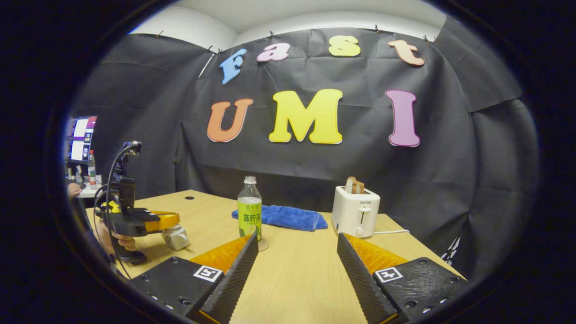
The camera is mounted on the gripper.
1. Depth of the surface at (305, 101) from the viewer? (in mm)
It's about 767 millimeters away.
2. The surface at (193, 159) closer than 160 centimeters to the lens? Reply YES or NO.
YES
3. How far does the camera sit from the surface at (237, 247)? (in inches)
Its depth is about 4.4 inches.
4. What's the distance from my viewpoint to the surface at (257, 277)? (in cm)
Depth: 24.0 centimeters.
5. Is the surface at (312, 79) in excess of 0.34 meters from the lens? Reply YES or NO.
YES
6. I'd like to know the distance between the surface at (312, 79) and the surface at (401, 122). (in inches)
Approximately 21.1 inches.
